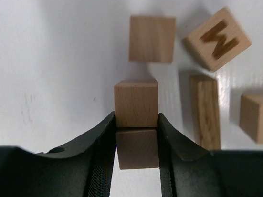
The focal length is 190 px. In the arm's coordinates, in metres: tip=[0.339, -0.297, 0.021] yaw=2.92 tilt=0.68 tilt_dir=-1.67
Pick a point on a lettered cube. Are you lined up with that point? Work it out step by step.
Lettered cube: at (217, 37)
Going straight down, the gripper lands at: (137, 116)
Offset right in the image ≈ 0.053 m
Offset up in the image ≈ 0.059 m
Image right, in the arm's axes = (cos(yaw), sin(yaw)) = (cos(2.92), sin(2.92)) = (-0.976, 0.220)
Image up, in the arm's axes = (-sin(yaw), cos(yaw)) = (-0.220, -0.976)
Move = offset right * image right + offset up * image up = 0.053 * (-0.976, 0.220) + 0.059 * (-0.220, -0.976) = (-0.065, -0.046) m
Target = tip + move = (0.339, -0.297) + (-0.065, -0.046) = (0.274, -0.343) m
Distance to move = sqrt((-0.065)^2 + (-0.046)^2) = 0.080 m
Lined up (within 0.02 m)? 0.080 >= 0.02, so no
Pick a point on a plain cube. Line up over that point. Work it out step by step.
Plain cube: at (152, 39)
Going straight down, the gripper lands at: (137, 116)
Offset right in the image ≈ 0.013 m
Offset up in the image ≈ 0.058 m
Image right, in the arm's axes = (cos(yaw), sin(yaw)) = (cos(2.92), sin(2.92)) = (-0.976, 0.220)
Image up, in the arm's axes = (-sin(yaw), cos(yaw)) = (-0.220, -0.976)
Move = offset right * image right + offset up * image up = 0.013 * (-0.976, 0.220) + 0.058 * (-0.220, -0.976) = (-0.025, -0.054) m
Target = tip + move = (0.339, -0.297) + (-0.025, -0.054) = (0.314, -0.351) m
Distance to move = sqrt((-0.025)^2 + (-0.054)^2) = 0.060 m
Already lined up (within 0.02 m)? 0.060 >= 0.02, so no
